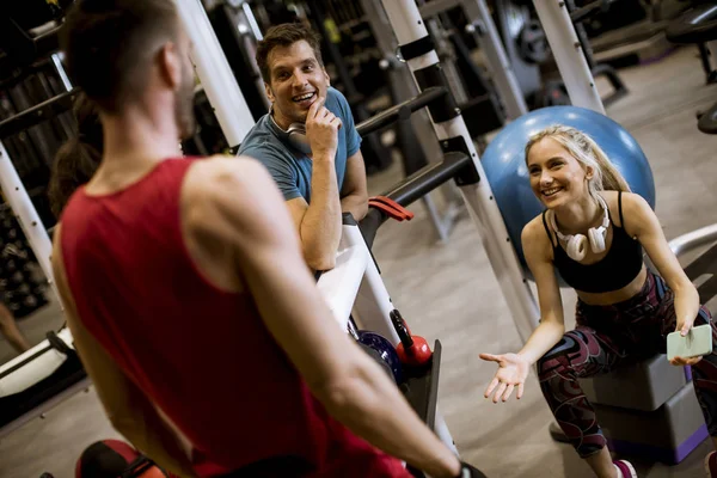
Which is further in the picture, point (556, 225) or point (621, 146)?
point (621, 146)

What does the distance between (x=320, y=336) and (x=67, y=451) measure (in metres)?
3.64

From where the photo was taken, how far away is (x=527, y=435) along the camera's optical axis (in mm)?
2652

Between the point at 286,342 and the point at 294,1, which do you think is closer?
the point at 286,342

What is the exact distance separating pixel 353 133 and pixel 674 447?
52.2 inches

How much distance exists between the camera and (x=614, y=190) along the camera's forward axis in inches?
85.7

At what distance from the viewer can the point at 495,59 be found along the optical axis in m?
5.28

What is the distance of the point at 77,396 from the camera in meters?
4.92

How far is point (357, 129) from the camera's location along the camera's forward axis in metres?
2.47

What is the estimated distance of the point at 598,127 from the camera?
9.10 feet

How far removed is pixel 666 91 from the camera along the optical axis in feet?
20.8

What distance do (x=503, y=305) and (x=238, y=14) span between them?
3.46 meters

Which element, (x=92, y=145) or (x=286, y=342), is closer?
(x=286, y=342)

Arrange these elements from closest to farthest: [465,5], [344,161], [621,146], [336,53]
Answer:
1. [344,161]
2. [621,146]
3. [465,5]
4. [336,53]

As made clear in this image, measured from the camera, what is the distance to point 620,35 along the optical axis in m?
9.27

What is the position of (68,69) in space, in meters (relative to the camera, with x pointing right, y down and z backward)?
(-0.36, -0.21, -0.93)

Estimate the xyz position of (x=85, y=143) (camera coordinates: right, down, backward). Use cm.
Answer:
(-51, -18, -141)

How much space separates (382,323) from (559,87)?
15.1 feet

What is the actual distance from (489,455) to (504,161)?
105 centimetres

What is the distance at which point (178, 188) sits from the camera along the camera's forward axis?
878 millimetres

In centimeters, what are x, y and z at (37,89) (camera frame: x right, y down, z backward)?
(-268, -125, -632)

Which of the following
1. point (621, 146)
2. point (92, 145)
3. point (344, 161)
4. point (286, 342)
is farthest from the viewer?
point (621, 146)

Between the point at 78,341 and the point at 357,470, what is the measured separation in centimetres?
44
